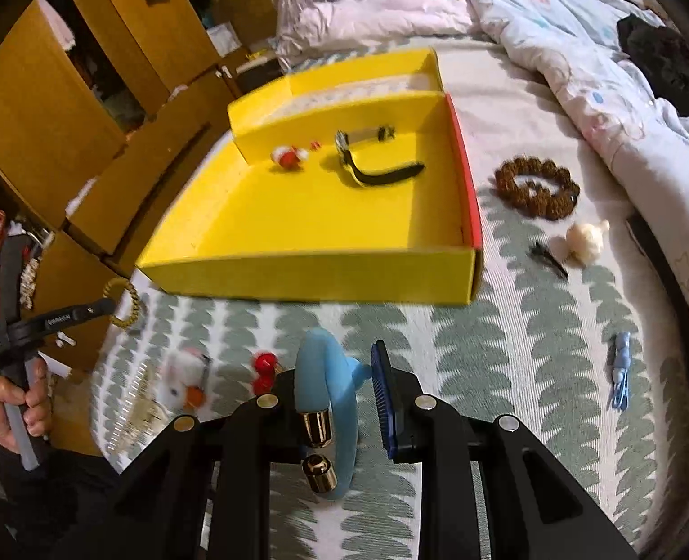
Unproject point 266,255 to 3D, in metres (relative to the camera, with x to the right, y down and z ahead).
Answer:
(-0.051, -0.016, 0.175)

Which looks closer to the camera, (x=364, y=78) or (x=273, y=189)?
(x=273, y=189)

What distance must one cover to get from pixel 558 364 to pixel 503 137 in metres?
0.266

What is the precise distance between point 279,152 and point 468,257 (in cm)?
29.4

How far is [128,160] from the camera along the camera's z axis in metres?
0.695

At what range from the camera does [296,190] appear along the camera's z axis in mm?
305

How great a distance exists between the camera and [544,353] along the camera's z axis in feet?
0.463

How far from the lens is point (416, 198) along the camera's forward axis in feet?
0.777

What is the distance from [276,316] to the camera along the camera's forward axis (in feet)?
0.749

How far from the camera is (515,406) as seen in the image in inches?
5.25

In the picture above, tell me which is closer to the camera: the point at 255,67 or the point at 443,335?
the point at 443,335

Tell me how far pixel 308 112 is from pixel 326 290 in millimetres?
275

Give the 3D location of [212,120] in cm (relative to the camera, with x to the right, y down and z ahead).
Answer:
(-63.7, -77.1, 107.3)

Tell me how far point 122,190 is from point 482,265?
41.62 inches

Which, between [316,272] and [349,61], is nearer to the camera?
[316,272]

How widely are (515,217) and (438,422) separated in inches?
7.98

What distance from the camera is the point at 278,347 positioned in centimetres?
21.4

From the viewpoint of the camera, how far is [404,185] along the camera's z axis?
0.251 metres

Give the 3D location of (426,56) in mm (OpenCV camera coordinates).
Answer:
(161, -440, 401)

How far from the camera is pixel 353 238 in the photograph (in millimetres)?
230

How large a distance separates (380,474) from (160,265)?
0.851 feet

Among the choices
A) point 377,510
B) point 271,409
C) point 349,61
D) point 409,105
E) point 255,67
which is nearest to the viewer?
point 271,409

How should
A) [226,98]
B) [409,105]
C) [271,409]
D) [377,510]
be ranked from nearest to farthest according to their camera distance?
[271,409], [377,510], [409,105], [226,98]
